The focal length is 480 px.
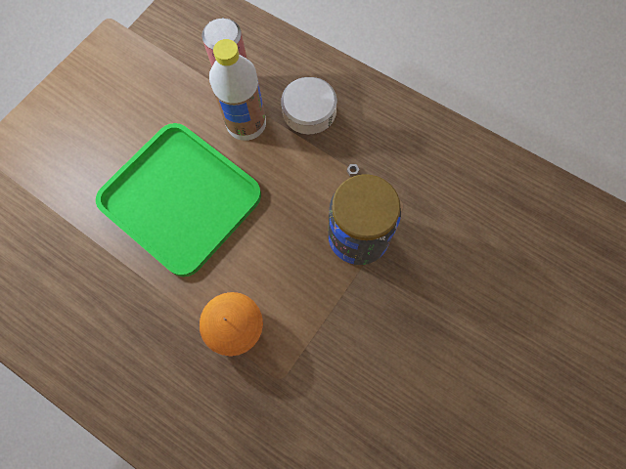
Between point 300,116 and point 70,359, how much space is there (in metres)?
0.468

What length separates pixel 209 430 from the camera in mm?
615

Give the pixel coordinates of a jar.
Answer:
(363, 219)

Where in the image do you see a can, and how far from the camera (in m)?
(309, 105), 0.719 m

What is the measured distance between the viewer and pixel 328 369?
63.5cm

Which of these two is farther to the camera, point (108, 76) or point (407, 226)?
point (108, 76)

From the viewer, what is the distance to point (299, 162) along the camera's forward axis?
72.8 cm

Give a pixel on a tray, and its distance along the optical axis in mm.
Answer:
(179,198), 710 mm

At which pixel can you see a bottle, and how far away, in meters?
(237, 92), 0.625 meters

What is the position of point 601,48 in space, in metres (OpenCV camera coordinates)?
(1.033, -0.668, 1.711)

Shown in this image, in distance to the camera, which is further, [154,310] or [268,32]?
[268,32]

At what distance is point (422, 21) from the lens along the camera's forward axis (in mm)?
1760

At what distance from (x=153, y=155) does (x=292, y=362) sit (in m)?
0.377

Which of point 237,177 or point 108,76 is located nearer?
point 237,177

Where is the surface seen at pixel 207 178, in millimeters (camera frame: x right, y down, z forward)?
(-158, -85, 719)

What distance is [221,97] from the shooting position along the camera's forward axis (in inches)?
25.10

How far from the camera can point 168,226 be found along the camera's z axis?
27.43 inches

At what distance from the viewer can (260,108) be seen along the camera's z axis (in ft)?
2.280

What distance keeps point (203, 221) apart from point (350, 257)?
223mm

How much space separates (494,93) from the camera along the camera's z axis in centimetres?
166.1

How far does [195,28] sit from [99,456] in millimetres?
1166
